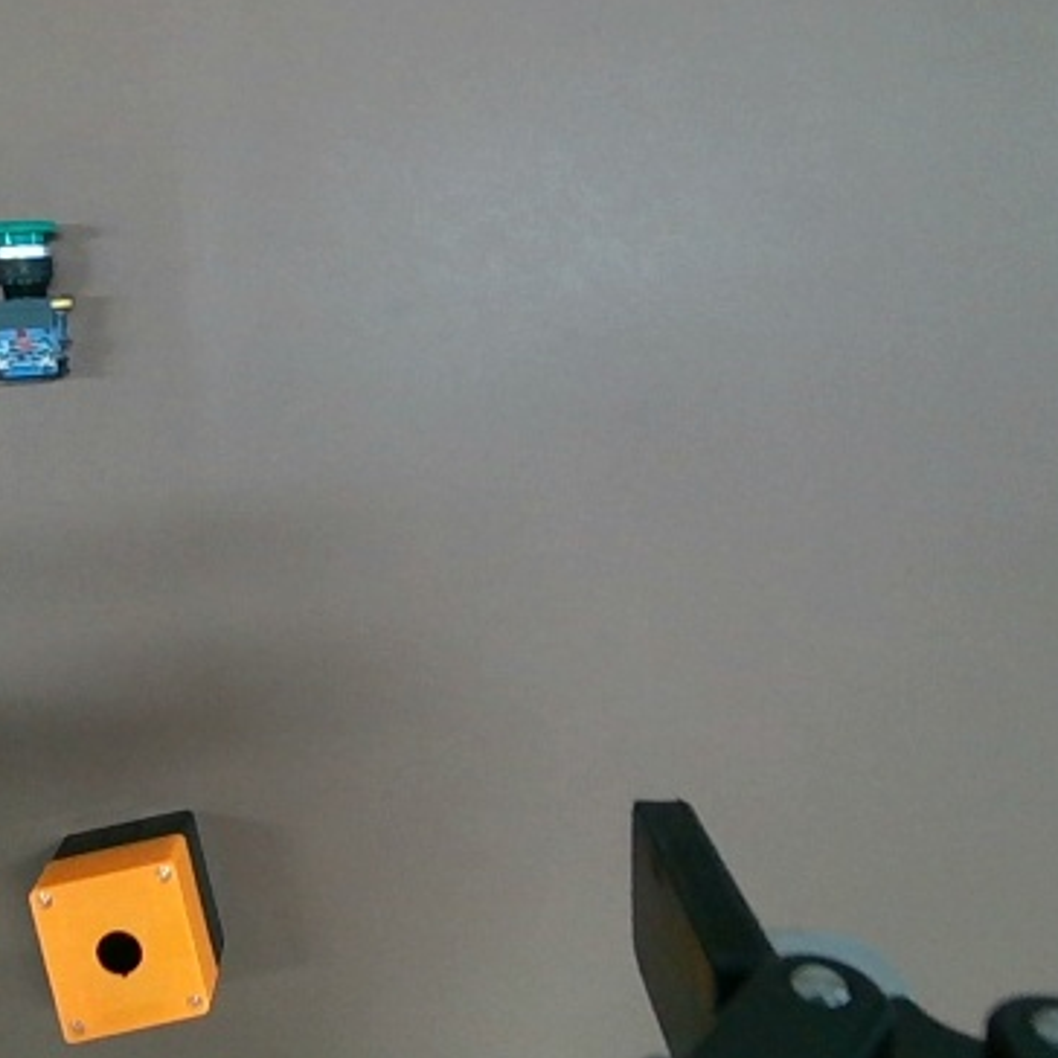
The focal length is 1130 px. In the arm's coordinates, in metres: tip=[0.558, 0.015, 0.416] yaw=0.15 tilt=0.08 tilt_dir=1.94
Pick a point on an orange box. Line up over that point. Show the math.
Orange box: at (126, 922)
Where the gripper would land: (363, 496)
Error right in the picture ~ -0.116 m
Error up in the picture ~ -0.199 m
Picture right, in the arm's axes = (cos(yaw), sin(yaw)) = (cos(0.15), sin(0.15)) = (0.989, 0.149)
Picture up, in the arm's axes = (-sin(yaw), cos(yaw)) = (-0.149, 0.989)
Move = error right * picture right + error up * picture up = -0.116 * (0.989, 0.149) + (-0.199) * (-0.149, 0.989) = (-0.085, -0.214) m
Goal = tip + move = (0.558, 0.015) + (-0.085, -0.214) = (0.473, -0.199) m
Length of the move = sqrt((-0.085)**2 + (-0.214)**2) = 0.230 m
Already lined up (within 0.02 m)? 0.230 >= 0.02, so no
